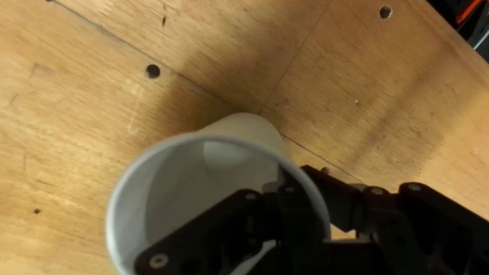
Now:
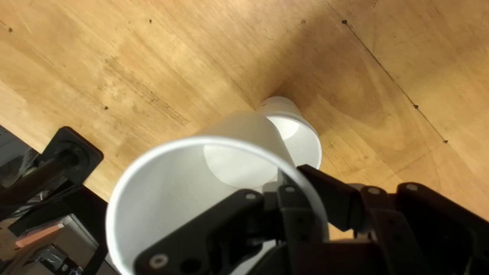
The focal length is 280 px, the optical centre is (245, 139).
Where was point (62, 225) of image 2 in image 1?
out of view
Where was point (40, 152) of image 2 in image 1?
out of view
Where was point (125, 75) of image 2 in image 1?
out of view
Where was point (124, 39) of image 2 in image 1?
out of view
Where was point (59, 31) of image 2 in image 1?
out of view
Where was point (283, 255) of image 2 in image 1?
on the gripper
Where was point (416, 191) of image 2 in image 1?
on the gripper
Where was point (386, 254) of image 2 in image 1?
on the gripper
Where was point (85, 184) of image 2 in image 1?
out of view
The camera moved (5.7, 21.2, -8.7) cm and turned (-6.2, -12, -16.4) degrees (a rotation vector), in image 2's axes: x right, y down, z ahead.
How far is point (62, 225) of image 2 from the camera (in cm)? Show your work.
Match in image 1: out of view, so can't triangulate
Depth ≈ 103.8 cm
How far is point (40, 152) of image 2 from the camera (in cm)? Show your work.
Match in image 1: out of view, so can't triangulate
Depth ≈ 45.5 cm
